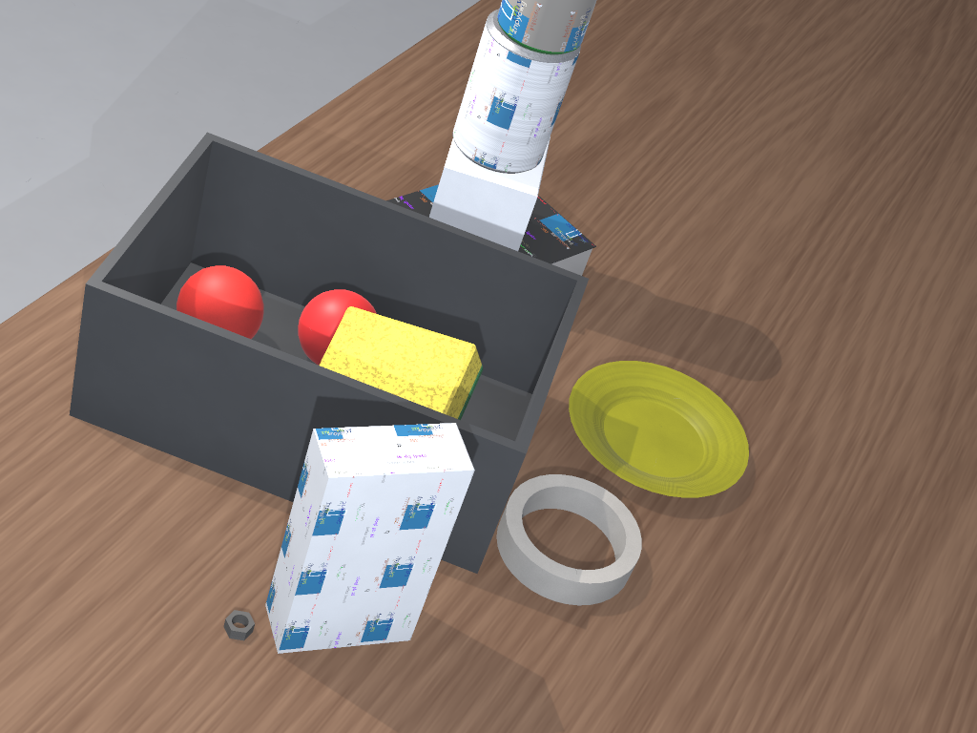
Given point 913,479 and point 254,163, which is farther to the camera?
point 913,479

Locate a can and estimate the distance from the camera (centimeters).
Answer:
[510,102], 115.9 centimeters

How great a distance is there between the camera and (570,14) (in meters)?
1.11

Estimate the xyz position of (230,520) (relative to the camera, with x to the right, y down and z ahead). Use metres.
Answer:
(-0.172, 0.103, 1.029)

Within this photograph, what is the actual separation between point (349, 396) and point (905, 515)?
0.49 meters

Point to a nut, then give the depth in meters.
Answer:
[241,619], 0.968 meters

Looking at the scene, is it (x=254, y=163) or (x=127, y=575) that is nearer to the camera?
(x=127, y=575)

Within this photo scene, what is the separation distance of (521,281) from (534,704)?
31.6cm

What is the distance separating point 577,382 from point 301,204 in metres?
0.25

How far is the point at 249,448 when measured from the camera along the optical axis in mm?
1035

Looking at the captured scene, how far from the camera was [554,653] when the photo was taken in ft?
3.35

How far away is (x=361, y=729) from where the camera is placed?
0.94 meters

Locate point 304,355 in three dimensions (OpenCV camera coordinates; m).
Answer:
(-0.138, -0.008, 1.161)

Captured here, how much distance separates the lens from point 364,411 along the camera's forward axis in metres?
0.99

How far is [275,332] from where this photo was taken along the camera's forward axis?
1171 mm

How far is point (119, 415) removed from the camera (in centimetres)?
104.7

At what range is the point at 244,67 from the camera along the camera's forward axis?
2.63 meters

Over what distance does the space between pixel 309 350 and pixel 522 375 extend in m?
0.17

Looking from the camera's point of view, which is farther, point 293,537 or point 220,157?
point 220,157
